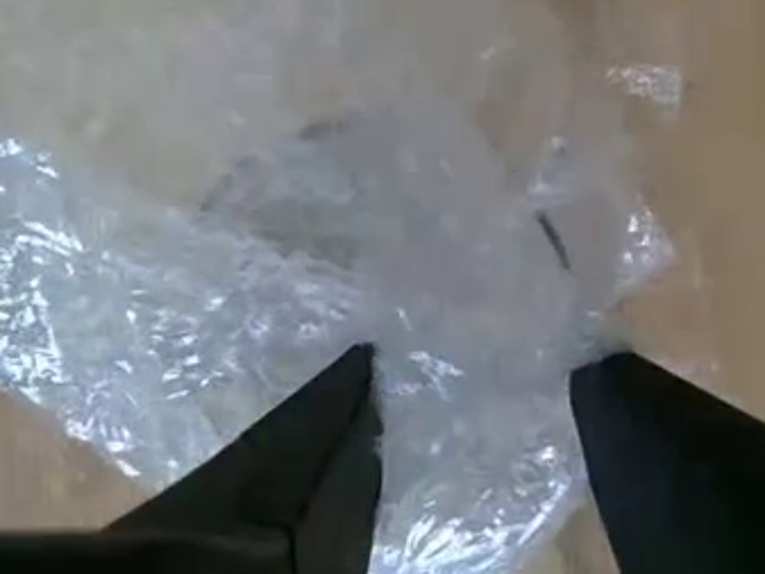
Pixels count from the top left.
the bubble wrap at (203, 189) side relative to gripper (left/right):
Left
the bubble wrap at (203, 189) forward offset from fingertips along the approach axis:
0.16 m
